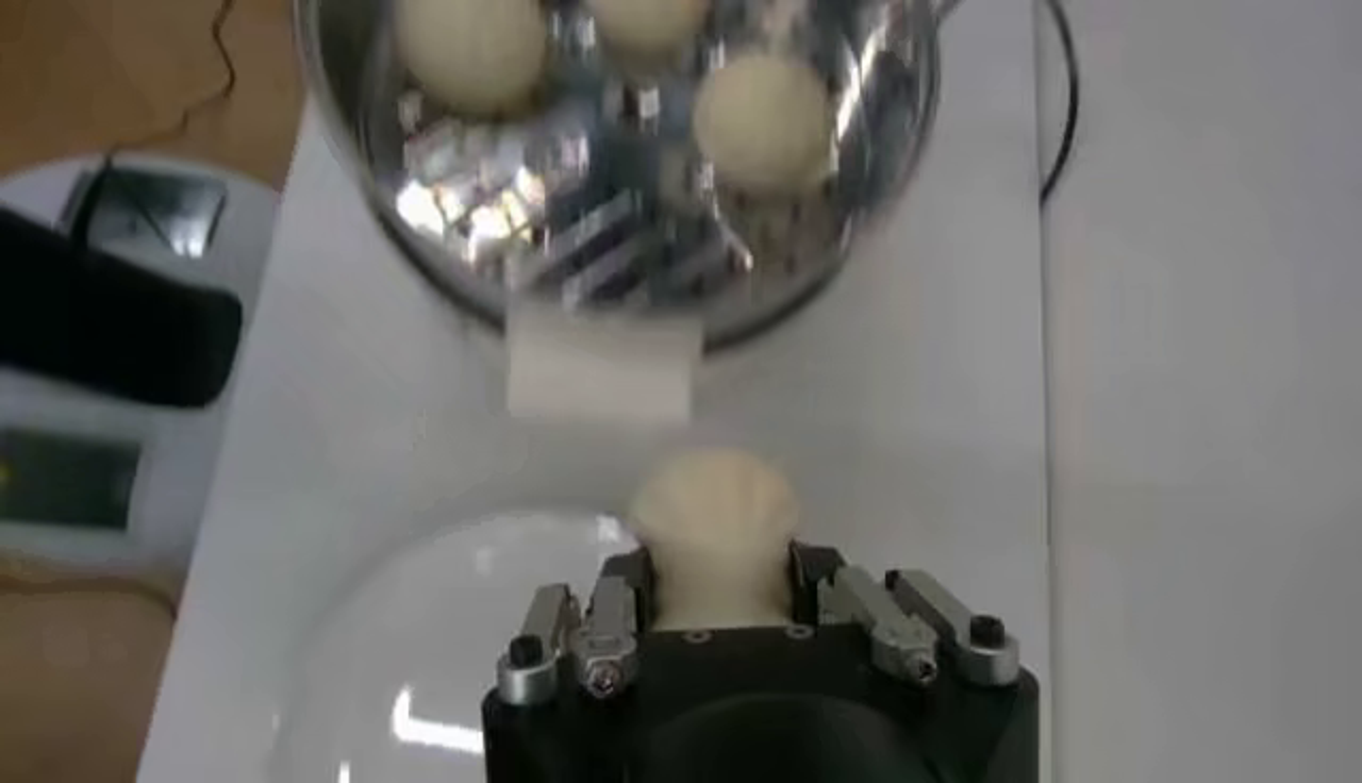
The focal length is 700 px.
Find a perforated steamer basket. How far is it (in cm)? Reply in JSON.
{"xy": [560, 205], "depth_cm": 37.2}
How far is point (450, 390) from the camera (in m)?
0.49
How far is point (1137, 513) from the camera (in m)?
0.55
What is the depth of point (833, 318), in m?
0.56
